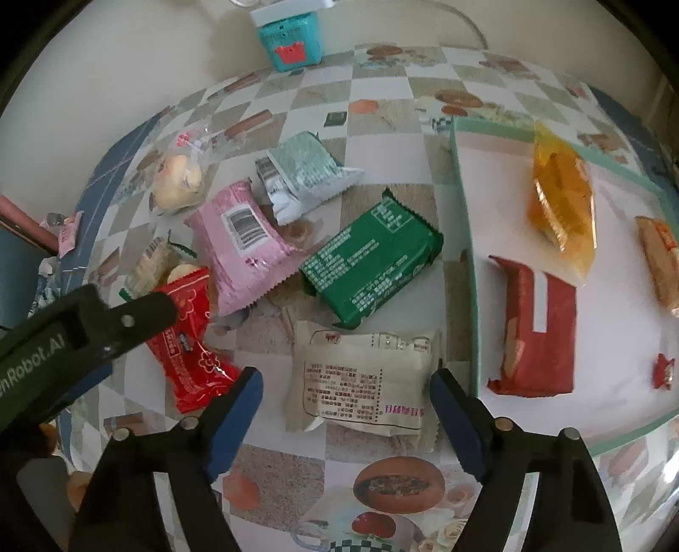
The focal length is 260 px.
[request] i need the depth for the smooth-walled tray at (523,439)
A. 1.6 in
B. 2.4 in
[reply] B
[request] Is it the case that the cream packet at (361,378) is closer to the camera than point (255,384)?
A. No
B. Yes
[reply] A
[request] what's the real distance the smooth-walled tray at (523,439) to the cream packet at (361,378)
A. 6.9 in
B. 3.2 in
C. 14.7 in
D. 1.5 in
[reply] B
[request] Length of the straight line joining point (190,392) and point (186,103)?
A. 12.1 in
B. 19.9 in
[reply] B
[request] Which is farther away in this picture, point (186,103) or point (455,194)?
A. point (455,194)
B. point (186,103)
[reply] B
